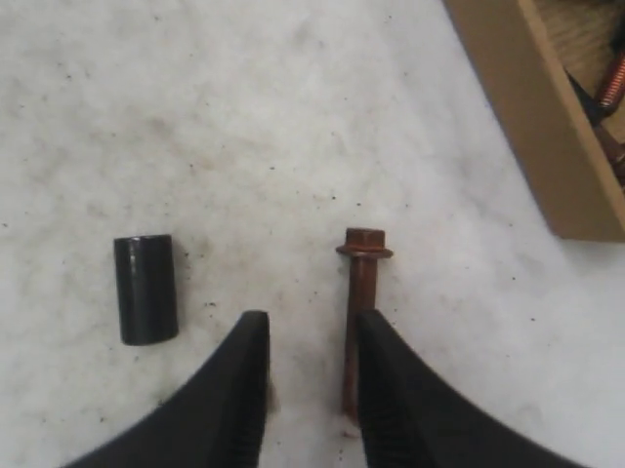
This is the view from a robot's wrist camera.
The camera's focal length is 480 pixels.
Prompt: please estimate depth for the short black sleeve @ (x=147, y=289)
A. 32.6 centimetres
B. 6.9 centimetres
C. 15.0 centimetres
Response: C.

Prompt: What does the short black sleeve @ (x=147, y=289) measure lengthwise?
A. 7.0 centimetres
B. 14.7 centimetres
C. 3.4 centimetres
Response: C.

Prompt: Work out how far the bench @ (x=196, y=117) is from the camera's viewpoint.
A. 28.0 centimetres
B. 16.8 centimetres
Response: B.

